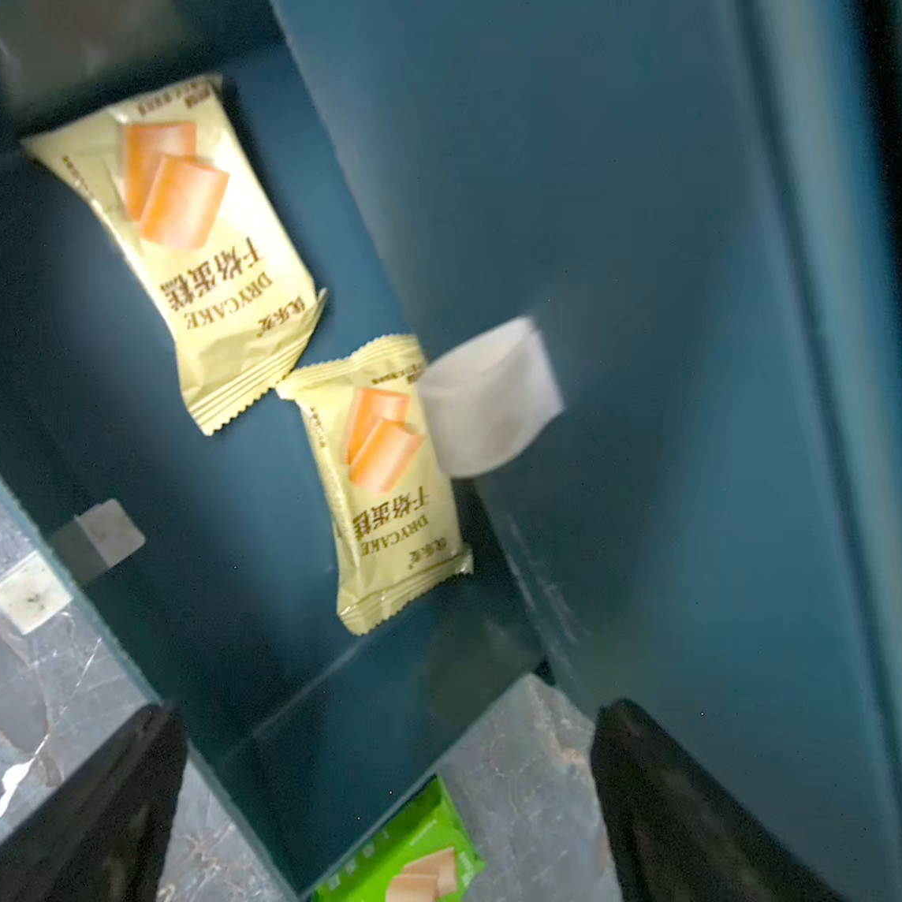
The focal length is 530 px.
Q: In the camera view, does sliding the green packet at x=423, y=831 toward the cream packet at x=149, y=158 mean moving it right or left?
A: Left.
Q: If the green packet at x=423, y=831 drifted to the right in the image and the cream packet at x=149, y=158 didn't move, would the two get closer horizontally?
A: No.
